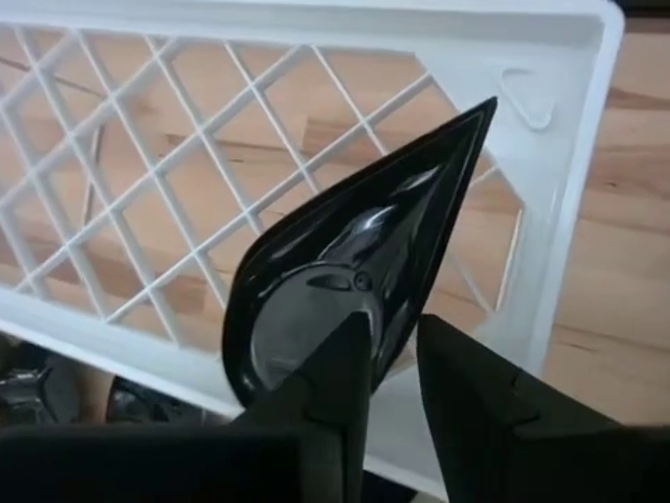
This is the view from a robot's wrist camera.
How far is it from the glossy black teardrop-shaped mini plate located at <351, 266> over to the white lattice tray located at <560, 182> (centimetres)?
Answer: around 6.3 cm
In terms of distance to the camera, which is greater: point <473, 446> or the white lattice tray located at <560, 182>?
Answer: the white lattice tray located at <560, 182>
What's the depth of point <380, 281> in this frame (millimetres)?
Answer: around 116 mm
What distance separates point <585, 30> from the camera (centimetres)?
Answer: around 12.0 cm
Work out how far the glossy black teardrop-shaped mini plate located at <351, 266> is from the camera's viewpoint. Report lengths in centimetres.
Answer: around 11.8 cm
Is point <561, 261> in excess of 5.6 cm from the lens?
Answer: yes
